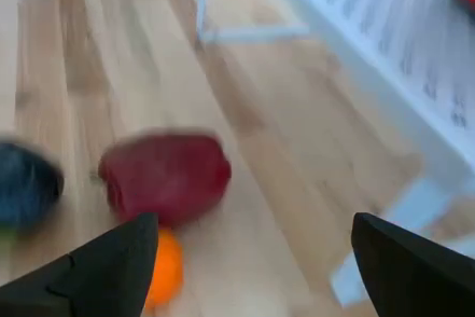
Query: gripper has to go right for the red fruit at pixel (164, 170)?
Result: No.
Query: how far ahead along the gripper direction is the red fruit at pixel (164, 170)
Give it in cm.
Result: ~9.9 cm.
